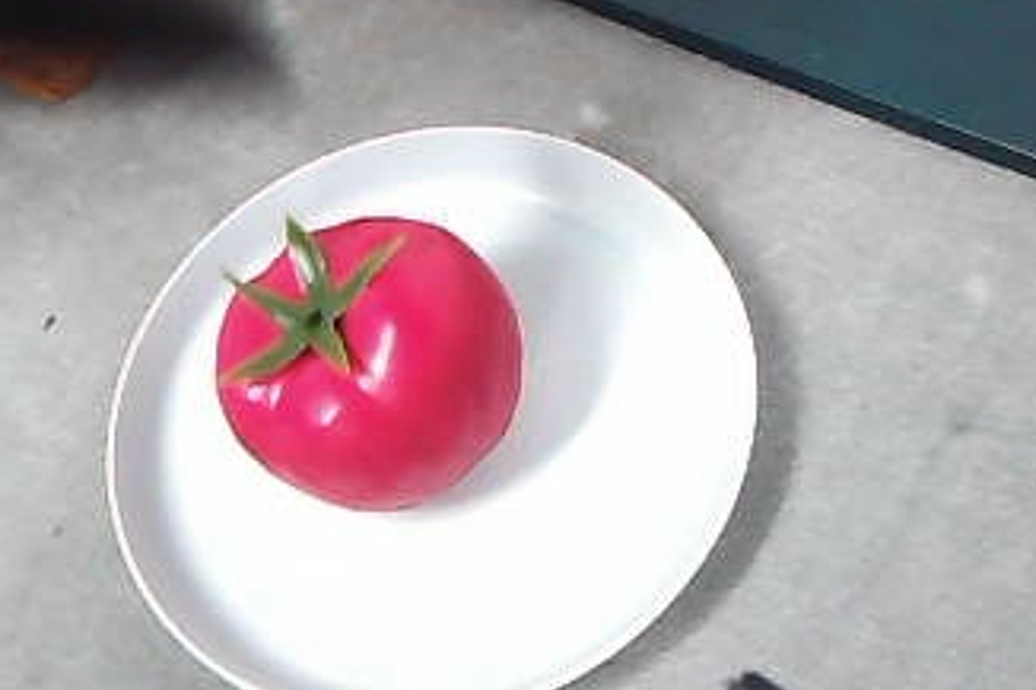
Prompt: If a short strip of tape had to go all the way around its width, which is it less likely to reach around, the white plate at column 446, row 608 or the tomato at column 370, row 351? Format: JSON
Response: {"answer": "the white plate"}

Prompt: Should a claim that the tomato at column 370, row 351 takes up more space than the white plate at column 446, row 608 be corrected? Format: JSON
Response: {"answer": "yes"}

